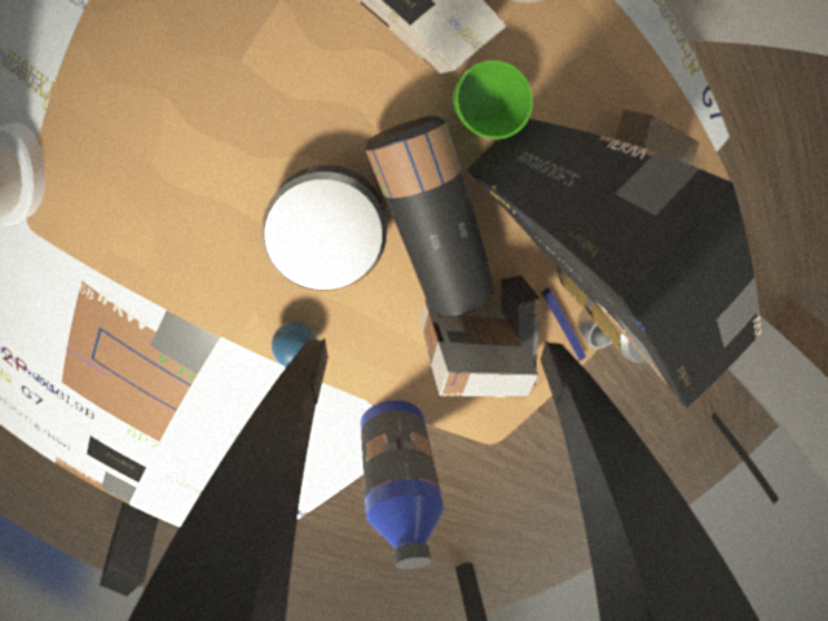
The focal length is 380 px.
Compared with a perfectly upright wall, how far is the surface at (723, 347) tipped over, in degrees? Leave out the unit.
90
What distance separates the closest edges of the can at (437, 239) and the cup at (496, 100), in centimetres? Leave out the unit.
0.9
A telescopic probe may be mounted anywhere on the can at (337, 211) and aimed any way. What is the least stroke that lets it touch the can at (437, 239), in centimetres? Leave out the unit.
0.4
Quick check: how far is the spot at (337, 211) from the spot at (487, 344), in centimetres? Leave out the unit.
14.3
